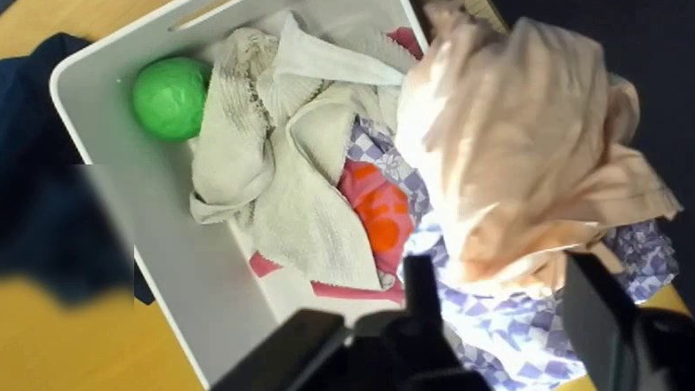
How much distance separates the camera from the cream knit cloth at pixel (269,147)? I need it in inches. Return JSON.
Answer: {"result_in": 24.4}
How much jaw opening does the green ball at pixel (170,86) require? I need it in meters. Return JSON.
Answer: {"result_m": 0.066}
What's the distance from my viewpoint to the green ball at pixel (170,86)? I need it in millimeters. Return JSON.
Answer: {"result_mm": 586}
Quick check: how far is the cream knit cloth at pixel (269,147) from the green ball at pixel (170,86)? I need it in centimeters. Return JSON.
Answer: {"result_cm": 10.3}
